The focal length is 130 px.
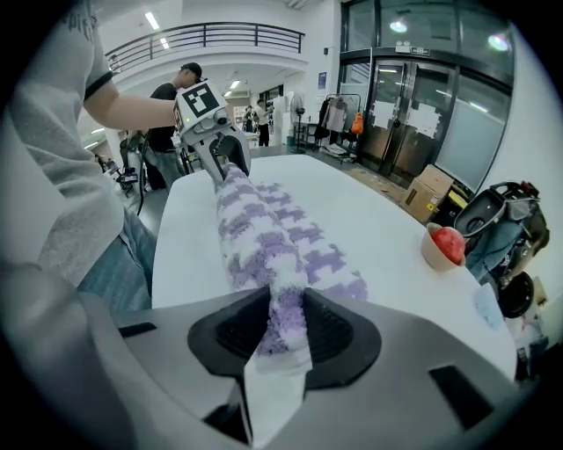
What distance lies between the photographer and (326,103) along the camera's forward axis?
370.0 centimetres

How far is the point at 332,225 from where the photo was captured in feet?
1.014

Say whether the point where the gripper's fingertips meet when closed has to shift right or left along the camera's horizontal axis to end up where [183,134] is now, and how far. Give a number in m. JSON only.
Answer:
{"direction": "left", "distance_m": 0.183}

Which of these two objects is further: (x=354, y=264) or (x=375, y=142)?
(x=375, y=142)

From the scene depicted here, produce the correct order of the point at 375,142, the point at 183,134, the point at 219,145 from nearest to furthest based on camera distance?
the point at 183,134 → the point at 219,145 → the point at 375,142

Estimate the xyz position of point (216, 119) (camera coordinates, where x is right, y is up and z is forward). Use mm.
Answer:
(-125, 208, 215)

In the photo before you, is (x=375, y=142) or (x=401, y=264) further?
(x=375, y=142)

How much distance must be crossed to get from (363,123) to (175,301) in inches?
225.57

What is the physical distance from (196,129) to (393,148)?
4937mm

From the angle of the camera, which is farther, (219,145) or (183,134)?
(219,145)

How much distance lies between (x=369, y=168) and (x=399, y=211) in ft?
16.261

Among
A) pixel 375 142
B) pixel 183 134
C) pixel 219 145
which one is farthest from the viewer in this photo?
pixel 375 142

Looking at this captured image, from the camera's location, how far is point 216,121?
219 mm

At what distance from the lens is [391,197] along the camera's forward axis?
2.442 meters

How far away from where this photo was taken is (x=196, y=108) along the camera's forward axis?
0.189 m

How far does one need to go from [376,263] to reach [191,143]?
1.453 feet

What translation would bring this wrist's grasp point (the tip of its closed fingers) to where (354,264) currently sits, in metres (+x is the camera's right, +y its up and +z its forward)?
(0.150, -0.027, 0.126)

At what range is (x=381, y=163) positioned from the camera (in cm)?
354.1

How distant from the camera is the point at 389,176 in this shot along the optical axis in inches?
134.24

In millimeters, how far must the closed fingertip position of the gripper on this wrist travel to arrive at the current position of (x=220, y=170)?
255

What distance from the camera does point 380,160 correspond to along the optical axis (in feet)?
11.584

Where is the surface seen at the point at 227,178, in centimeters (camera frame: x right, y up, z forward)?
(-11.0, 9.3, 26.6)

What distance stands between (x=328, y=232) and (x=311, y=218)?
0.057 meters

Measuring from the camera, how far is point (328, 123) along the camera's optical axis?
4.052m

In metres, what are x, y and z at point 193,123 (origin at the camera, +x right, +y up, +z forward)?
(-0.163, 0.188, 0.193)

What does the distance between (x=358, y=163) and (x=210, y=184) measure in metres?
5.479

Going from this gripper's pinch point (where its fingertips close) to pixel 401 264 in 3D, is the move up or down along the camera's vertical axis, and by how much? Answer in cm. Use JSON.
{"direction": "down", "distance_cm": 3.7}
